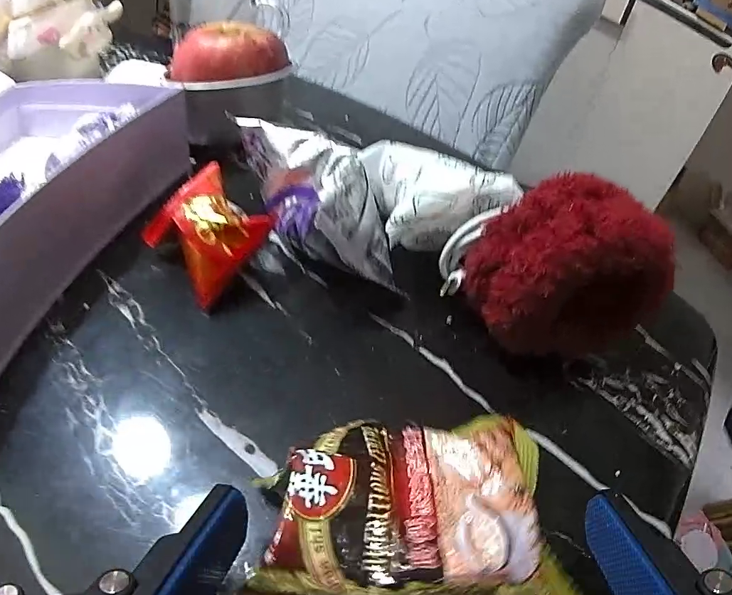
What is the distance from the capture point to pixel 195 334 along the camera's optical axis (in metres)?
0.180

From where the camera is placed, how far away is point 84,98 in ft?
0.829

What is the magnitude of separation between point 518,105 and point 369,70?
0.176 metres

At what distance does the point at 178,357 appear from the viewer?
0.171 metres

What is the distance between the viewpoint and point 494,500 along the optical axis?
0.337 feet

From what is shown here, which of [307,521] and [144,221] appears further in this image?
[144,221]

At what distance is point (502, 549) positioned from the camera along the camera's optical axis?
9.1 cm

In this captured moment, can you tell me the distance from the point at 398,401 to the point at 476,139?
353 mm

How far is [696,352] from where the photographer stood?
0.219m

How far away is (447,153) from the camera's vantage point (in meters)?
0.323

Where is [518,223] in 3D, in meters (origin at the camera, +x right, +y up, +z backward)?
(0.058, 0.030, -0.162)

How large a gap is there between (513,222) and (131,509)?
0.588 feet

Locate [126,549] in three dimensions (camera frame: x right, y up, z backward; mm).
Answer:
(-86, -82, -116)

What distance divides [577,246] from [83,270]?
0.758 feet

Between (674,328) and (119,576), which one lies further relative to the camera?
(674,328)

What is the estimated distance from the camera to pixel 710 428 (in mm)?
1043

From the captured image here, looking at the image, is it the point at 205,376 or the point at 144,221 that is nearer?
the point at 205,376

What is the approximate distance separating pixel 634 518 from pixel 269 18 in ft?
1.346

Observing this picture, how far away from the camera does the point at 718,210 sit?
1.737 meters

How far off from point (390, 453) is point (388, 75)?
1.500 ft

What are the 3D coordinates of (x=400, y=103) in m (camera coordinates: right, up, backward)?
(0.033, 0.221, -0.460)

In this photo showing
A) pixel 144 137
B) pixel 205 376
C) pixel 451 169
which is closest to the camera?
pixel 205 376

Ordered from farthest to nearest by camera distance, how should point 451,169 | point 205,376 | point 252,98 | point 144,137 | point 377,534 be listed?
point 252,98 → point 144,137 → point 451,169 → point 205,376 → point 377,534
